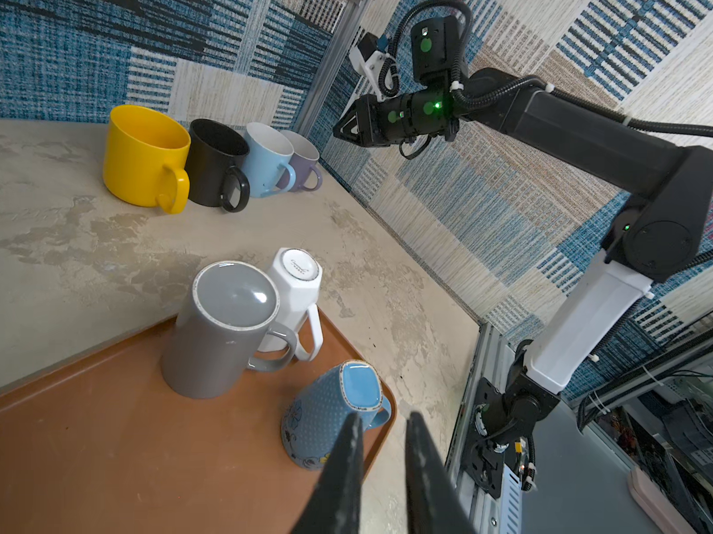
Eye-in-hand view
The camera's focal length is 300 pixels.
The grey mug at [224, 321] sits on which side of the fingers, left or right? Format: JSON
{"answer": "left"}
The white mug at [296, 271] sits on which side of the fingers, left or right? Format: JSON
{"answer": "left"}
What's the forward offset of the grey mug at [224, 321] from the fingertips along the tool axis? In centimetres, please. Format: JSON
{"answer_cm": 14.3}
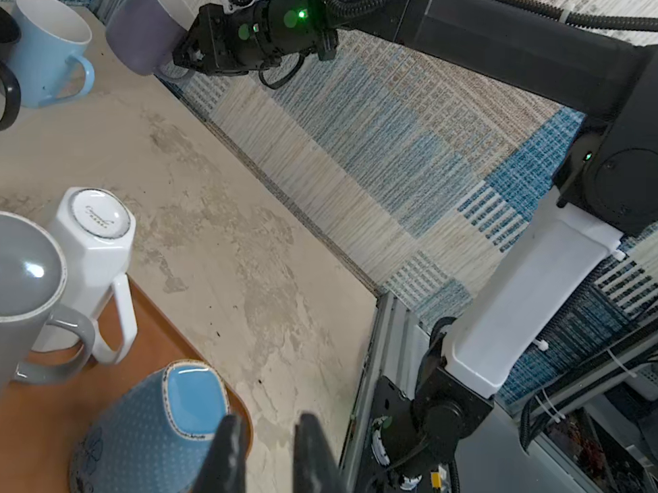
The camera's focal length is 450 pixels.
The white mug at [91, 225] sits on which side of the fingers, left or right? Format: JSON
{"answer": "left"}
What's the forward offset of the white mug at [91, 225] from the fingertips along the tool axis? In centimetres, please. Format: JSON
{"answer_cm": 22.0}
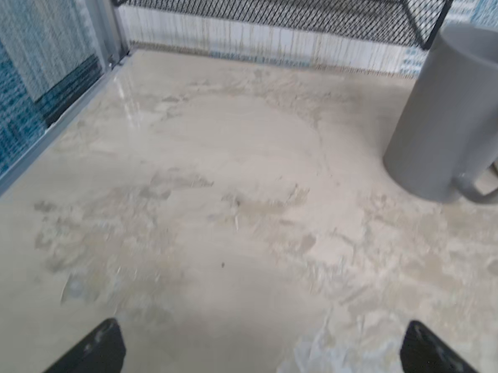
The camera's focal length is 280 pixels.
The grey mug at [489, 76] sits on which side of the fingers, left or right? Format: JSON
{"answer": "right"}
What's the forward offset of the grey mug from the fingertips along the tool axis? In centimetres, please. Format: JSON
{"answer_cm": 11.8}
